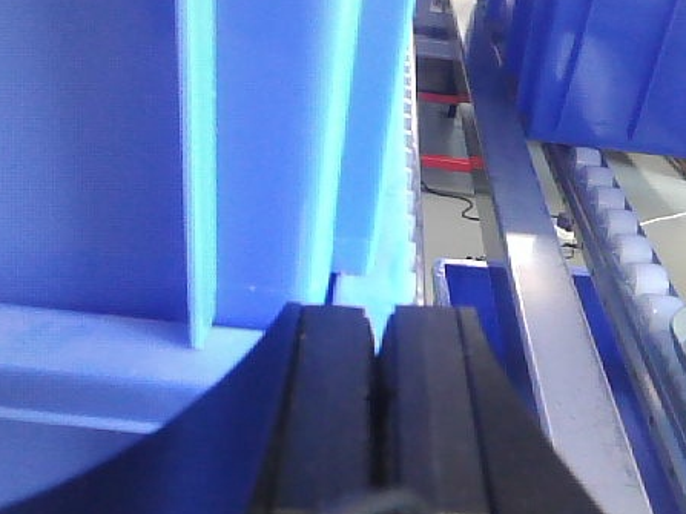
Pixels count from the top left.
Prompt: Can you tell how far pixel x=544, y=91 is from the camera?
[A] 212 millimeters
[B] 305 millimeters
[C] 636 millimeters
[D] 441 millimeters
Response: C

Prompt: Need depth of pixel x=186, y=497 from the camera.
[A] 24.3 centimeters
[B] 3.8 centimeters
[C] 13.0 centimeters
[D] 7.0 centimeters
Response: D

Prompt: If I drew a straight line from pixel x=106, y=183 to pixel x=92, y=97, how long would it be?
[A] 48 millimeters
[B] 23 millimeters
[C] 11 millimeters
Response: B

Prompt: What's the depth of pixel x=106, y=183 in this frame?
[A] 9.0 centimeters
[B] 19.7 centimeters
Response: B

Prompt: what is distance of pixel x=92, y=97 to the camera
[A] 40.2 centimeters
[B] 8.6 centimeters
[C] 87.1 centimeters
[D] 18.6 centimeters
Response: D

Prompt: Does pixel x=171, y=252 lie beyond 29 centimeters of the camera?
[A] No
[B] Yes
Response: A

